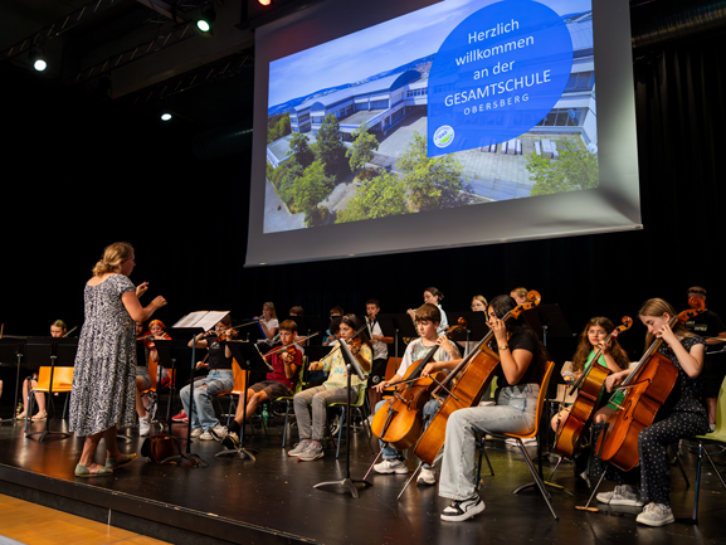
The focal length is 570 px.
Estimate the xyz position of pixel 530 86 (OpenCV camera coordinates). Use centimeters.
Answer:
(148, -164, 509)

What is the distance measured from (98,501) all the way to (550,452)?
328 cm

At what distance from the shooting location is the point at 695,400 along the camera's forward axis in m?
2.93

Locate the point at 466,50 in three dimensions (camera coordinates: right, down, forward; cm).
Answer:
(98, -211, 549)

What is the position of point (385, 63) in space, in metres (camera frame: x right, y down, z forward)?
(0.24, -2.21, 6.07)

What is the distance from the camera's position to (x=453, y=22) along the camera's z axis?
5632 mm

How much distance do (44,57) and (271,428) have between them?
7399 mm

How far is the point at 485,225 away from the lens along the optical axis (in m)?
5.37

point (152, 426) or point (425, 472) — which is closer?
point (425, 472)

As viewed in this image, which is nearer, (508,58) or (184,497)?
(184,497)

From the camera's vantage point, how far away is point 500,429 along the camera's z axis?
2927mm

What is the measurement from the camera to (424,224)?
5695mm

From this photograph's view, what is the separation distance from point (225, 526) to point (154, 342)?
94.5 inches

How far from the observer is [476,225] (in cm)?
543

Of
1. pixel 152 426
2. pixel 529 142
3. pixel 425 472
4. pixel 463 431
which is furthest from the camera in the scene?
pixel 152 426

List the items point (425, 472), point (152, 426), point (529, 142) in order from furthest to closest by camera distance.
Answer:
point (152, 426) → point (529, 142) → point (425, 472)

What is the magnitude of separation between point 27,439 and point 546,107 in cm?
537

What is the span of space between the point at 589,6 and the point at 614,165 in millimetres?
1407

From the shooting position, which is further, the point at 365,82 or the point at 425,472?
the point at 365,82

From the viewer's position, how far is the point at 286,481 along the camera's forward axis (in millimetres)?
3514

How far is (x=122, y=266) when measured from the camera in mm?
3634

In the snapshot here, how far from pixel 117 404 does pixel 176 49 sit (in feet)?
23.7

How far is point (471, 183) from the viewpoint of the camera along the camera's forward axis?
5450 mm
